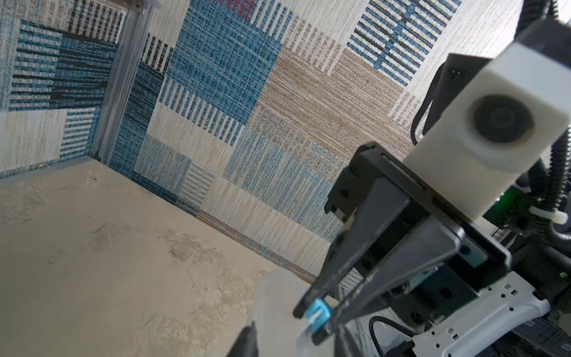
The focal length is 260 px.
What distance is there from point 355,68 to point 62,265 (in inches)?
24.52

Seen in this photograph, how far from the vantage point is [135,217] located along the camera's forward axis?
0.556 meters

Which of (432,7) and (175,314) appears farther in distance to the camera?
(432,7)

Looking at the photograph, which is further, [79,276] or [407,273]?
[79,276]

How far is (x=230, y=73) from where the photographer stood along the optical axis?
2.009 feet

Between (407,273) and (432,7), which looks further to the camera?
(432,7)

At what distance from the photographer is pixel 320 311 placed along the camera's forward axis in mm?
106

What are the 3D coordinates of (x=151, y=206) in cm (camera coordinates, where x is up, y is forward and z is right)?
(-6.2, 60.8, -30.7)

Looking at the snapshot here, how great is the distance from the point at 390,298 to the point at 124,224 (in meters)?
0.535

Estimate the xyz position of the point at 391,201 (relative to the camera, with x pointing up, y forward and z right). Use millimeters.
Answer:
(-12, 137, 57)

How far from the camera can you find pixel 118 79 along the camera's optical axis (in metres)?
0.621

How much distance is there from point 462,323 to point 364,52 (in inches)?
19.84

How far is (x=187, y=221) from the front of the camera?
632mm

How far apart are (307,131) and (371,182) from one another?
48.2 centimetres

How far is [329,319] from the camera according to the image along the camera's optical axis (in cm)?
10.5

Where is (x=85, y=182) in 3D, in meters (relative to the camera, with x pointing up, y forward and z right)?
(-0.010, 0.565, -0.420)

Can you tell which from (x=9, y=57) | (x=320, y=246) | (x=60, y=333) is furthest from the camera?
(x=320, y=246)

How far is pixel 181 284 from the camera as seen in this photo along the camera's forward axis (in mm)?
476

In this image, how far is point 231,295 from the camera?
0.513 m

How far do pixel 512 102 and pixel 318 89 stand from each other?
531 mm

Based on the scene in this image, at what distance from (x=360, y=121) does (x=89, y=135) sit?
64.7cm

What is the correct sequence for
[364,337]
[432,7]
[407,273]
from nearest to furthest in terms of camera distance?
1. [407,273]
2. [432,7]
3. [364,337]

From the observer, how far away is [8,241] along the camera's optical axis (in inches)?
15.29
